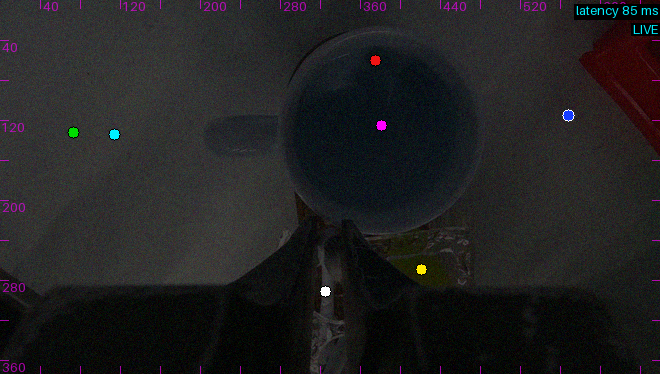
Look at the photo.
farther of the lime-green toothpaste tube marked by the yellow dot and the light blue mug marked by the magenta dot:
The light blue mug
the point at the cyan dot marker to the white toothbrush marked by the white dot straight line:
8in
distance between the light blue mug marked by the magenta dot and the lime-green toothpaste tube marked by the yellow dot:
4in
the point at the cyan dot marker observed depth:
10in
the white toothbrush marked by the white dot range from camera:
7in
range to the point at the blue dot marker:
10in
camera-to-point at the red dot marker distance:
8in
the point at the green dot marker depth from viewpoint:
10in
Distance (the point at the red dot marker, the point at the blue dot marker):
7in
